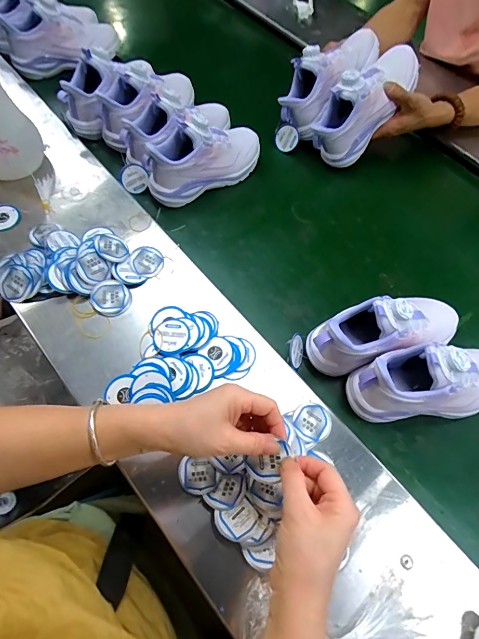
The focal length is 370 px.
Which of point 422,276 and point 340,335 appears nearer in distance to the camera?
point 340,335

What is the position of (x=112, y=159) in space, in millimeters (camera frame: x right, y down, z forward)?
(-232, -293, 672)

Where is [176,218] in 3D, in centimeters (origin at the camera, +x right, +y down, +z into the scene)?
(-10.3, -16.5, 60.1)

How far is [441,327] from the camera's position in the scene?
1.635ft

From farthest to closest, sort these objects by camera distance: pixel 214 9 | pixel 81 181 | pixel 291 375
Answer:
pixel 214 9 → pixel 81 181 → pixel 291 375

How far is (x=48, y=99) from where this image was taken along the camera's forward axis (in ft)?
2.437

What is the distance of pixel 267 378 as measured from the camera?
0.475m

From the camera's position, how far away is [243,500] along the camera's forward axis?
0.395 meters

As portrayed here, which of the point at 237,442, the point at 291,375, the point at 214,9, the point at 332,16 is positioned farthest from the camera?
the point at 214,9

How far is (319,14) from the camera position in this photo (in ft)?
2.716

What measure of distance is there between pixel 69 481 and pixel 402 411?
668mm

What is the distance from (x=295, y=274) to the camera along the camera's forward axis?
592 mm

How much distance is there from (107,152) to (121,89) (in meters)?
0.107

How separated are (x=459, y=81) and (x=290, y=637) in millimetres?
1021

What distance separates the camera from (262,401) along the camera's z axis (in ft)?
1.111

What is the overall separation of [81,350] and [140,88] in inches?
16.98

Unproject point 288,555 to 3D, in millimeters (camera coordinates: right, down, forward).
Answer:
(38, 181, 282)

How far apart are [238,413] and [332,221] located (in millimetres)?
435

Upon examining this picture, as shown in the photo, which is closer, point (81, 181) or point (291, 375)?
point (291, 375)

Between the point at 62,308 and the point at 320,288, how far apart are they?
0.377 metres

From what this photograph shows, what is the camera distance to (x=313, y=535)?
28.4 cm

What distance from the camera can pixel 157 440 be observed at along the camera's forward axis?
1.045ft

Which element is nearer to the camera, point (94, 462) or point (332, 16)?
point (94, 462)
